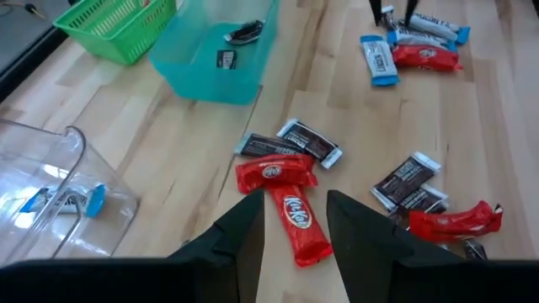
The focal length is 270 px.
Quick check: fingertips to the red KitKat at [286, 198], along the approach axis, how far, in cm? About 13.9 centimetres
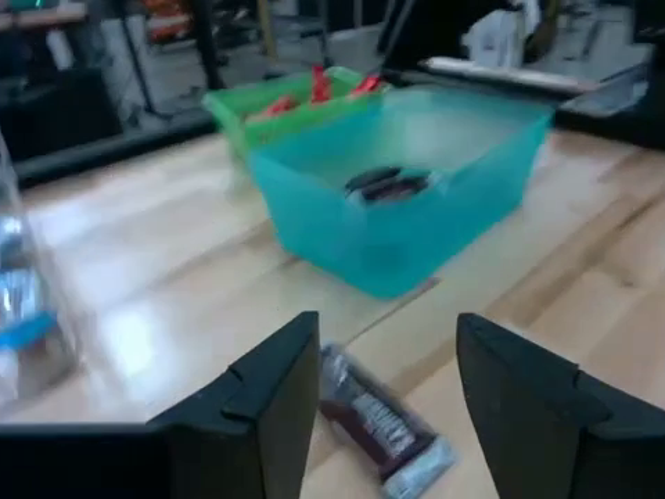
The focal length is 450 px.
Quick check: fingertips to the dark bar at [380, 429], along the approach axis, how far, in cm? About 4.9 centimetres
